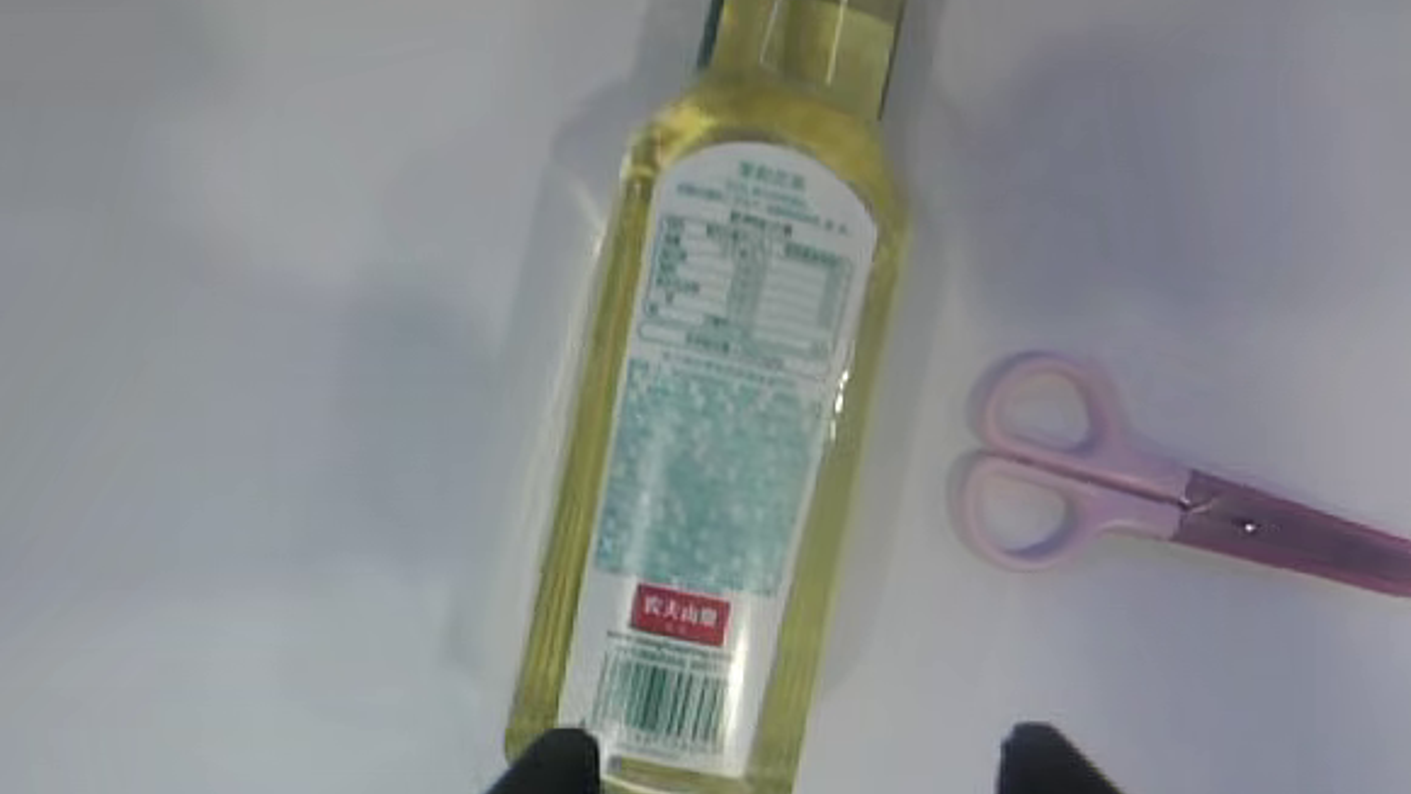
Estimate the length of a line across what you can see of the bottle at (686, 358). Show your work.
True size ≈ 5.6 cm
Edges: (587, 338), (868, 397)
Size in the image = √((868 − 587)² + (397 − 338)²) = 287 px
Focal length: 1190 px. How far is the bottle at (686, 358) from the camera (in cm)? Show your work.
Depth = focal length × true size / size in the image = 1190 × 5.6 / 287 = 23.2 cm
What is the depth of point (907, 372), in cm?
29.3
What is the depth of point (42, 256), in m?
0.27
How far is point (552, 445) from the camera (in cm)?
28.4
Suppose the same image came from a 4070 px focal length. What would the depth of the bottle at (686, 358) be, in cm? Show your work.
Depth = focal length × true size / size in the image = 4070 × 5.6 / 287 = 79.4 cm
